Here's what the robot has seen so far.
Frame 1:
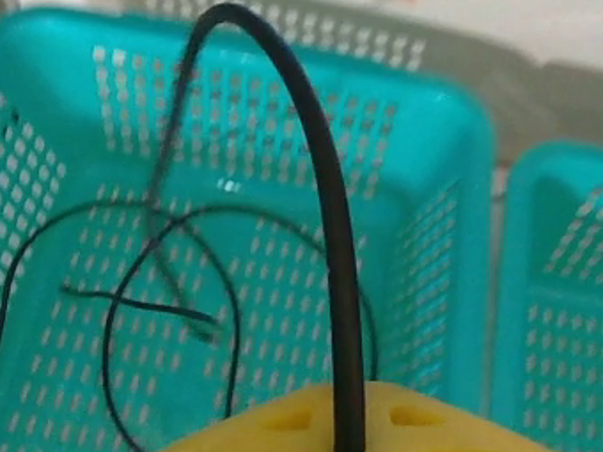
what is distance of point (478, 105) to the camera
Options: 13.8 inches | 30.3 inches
13.8 inches
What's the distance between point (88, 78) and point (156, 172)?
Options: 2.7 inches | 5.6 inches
2.7 inches
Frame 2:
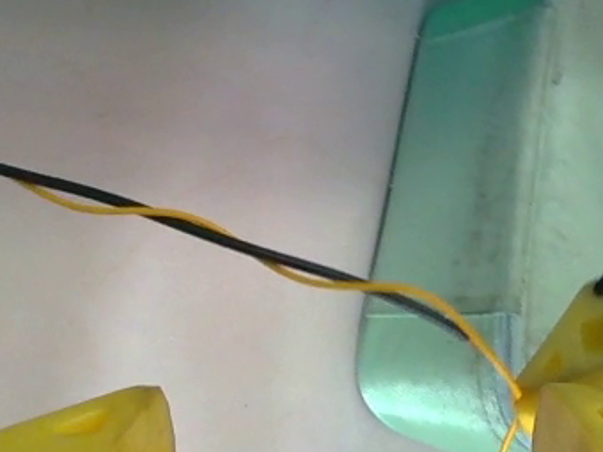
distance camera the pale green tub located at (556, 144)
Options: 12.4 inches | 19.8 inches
12.4 inches
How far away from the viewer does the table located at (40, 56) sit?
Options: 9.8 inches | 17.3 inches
9.8 inches
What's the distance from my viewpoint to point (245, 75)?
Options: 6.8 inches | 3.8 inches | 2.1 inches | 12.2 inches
12.2 inches
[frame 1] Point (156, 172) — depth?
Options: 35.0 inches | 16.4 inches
16.4 inches
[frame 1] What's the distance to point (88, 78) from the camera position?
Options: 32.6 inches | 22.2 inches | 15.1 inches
15.1 inches
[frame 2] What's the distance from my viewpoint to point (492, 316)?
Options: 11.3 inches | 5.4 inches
11.3 inches
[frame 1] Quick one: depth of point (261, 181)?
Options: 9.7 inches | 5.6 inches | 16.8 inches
16.8 inches
